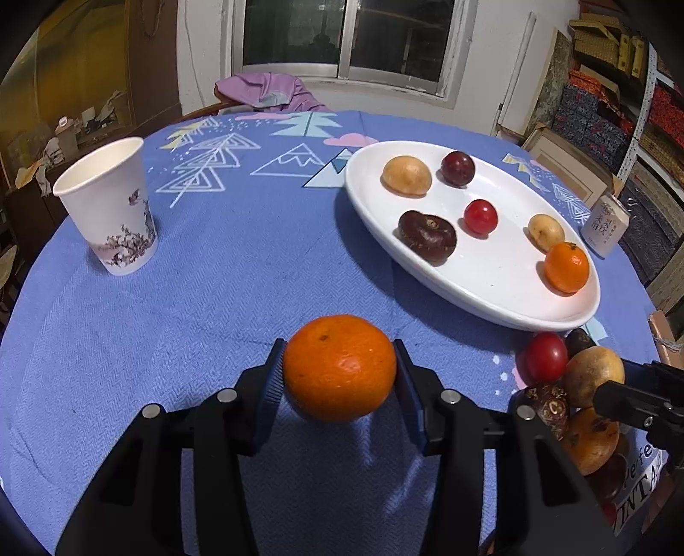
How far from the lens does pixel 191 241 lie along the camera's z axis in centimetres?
17.6

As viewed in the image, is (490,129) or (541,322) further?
(490,129)

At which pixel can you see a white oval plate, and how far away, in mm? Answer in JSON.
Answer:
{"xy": [505, 294], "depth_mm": 161}

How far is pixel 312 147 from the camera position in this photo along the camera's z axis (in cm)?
29.9

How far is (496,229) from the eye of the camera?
0.219 m

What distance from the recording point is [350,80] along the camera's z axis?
1010mm

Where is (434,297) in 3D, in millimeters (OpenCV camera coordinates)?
(62, 10, 162)

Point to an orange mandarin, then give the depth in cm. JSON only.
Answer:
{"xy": [339, 367], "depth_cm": 9.0}

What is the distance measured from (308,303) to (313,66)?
1370 millimetres

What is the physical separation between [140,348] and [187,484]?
8.0 cm

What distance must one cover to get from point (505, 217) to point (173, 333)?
12.43 inches

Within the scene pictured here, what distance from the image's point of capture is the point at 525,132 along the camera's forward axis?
1068 mm

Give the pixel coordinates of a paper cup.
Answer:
[113,205]

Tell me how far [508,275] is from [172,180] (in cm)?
34.3

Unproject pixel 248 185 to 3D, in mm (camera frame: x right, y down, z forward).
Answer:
(-87, -92, 231)

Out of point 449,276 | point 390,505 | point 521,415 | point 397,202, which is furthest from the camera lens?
point 397,202

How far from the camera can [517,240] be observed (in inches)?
8.40

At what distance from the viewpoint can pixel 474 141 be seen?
17.05 inches

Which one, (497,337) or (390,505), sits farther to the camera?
(497,337)

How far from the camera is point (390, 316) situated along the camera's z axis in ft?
0.494
